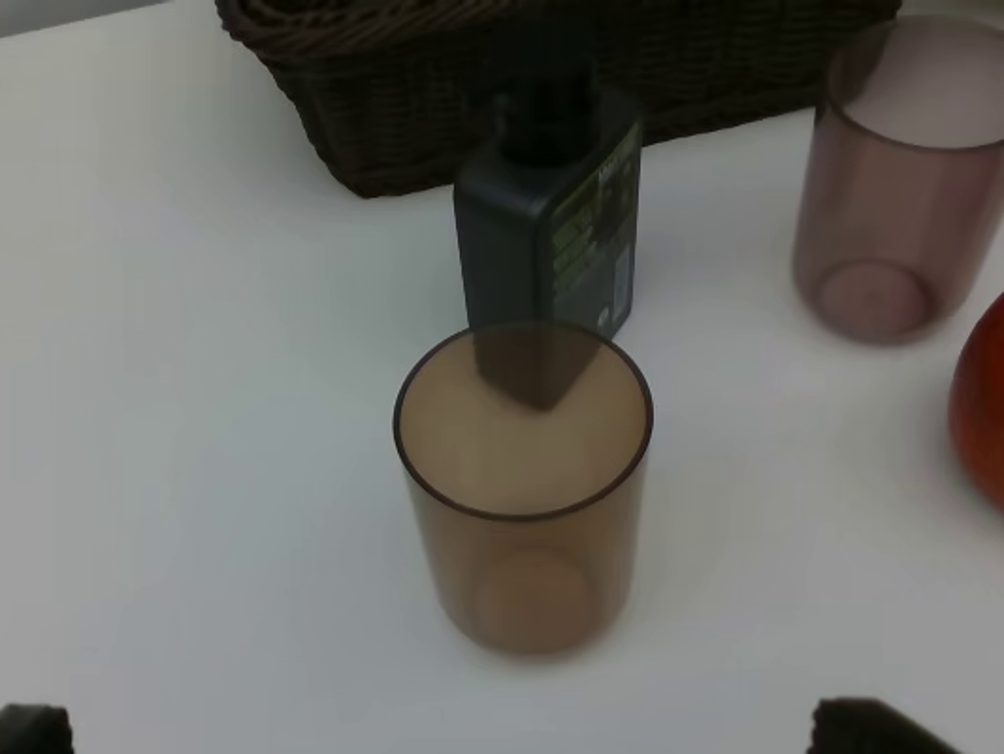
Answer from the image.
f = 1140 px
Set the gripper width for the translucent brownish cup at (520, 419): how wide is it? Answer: 64 millimetres
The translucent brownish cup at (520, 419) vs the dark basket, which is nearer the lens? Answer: the translucent brownish cup
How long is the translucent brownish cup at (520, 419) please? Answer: 104 millimetres
